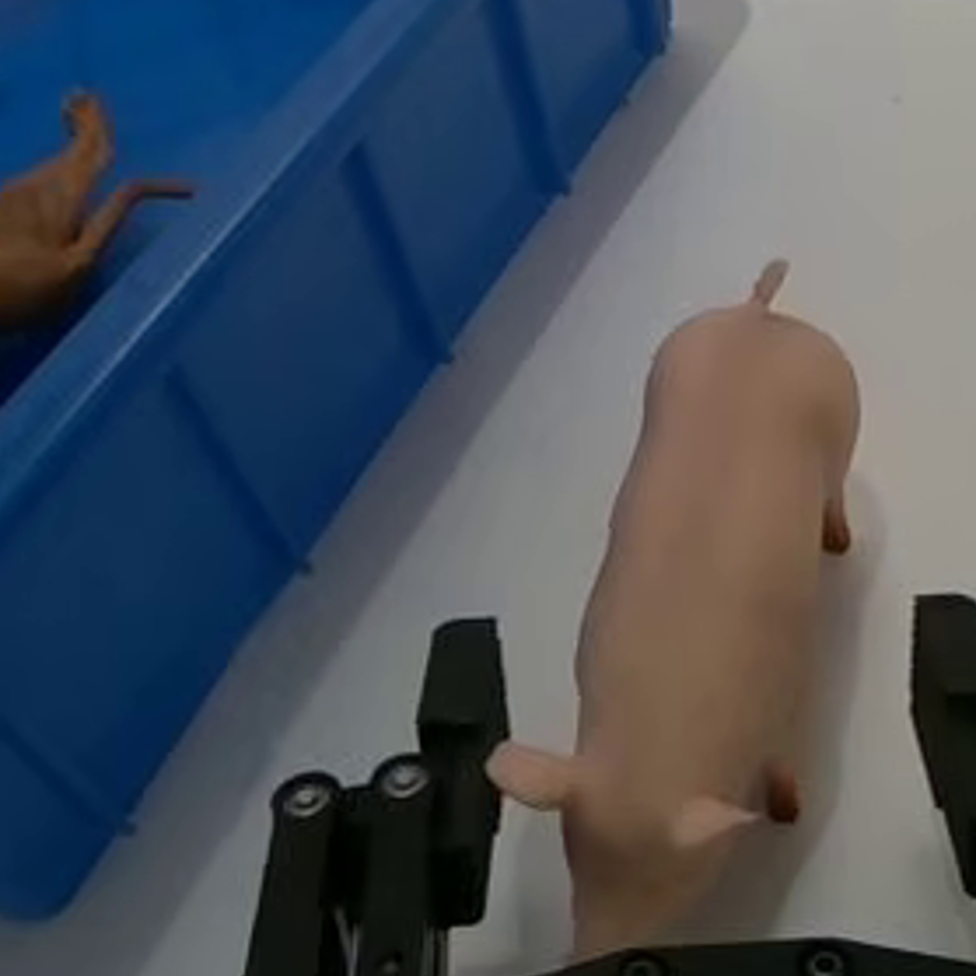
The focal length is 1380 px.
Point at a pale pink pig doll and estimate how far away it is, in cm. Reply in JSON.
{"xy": [711, 519], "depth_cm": 17.4}
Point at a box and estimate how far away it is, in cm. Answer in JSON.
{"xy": [365, 239], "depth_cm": 22.0}
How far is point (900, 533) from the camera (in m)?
0.22
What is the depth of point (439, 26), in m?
0.21
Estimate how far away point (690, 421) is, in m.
0.18
